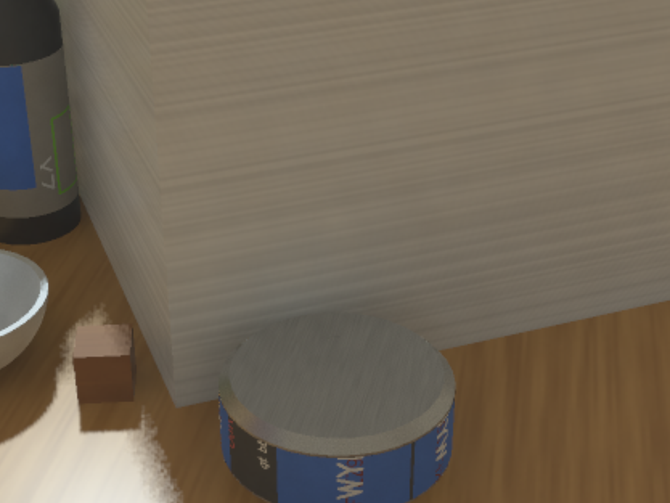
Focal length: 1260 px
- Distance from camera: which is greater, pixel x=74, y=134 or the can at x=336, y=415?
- pixel x=74, y=134
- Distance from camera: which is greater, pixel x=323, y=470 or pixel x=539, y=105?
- pixel x=539, y=105
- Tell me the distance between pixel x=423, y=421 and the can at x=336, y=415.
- 0.029m
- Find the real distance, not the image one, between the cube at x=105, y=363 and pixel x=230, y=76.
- 0.128m
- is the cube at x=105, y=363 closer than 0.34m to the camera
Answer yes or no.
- no
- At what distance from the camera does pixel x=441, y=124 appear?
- 0.475m
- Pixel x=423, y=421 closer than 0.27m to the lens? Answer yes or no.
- no
